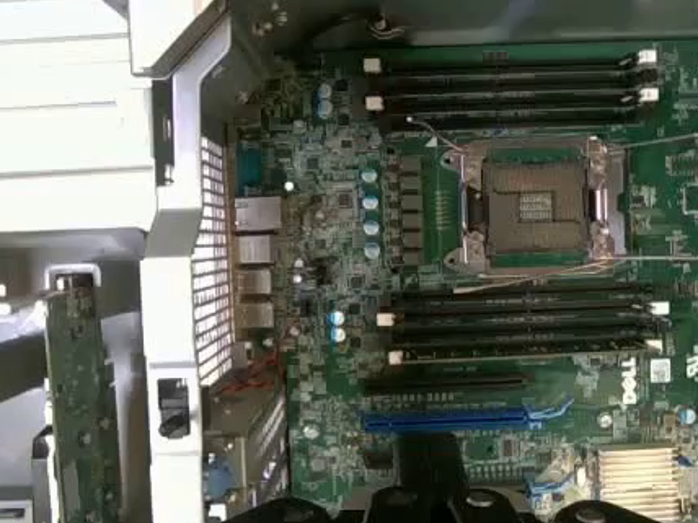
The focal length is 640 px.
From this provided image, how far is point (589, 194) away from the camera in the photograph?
34.7cm

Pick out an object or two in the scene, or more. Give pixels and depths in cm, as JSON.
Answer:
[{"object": "motherboard", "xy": [671, 393], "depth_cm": 35.0}]

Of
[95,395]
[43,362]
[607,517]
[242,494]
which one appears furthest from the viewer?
[43,362]

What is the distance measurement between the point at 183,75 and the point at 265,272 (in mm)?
141

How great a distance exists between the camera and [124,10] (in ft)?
0.731

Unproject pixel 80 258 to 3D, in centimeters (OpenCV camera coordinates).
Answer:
(-15.7, -0.2, 38.2)

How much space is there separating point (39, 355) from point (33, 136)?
130mm

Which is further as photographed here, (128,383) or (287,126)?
(128,383)

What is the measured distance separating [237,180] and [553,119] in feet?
0.575

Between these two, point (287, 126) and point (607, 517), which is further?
point (287, 126)

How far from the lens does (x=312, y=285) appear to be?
356 millimetres

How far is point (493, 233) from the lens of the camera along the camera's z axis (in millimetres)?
349

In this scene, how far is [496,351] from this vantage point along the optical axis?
350 millimetres

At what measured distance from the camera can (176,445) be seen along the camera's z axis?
0.210 meters

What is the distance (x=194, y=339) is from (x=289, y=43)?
7.17 inches

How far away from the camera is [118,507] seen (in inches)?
14.15

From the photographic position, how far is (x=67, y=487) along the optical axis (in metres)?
0.309

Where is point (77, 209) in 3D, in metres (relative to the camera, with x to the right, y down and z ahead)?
(-0.161, -0.031, 0.386)
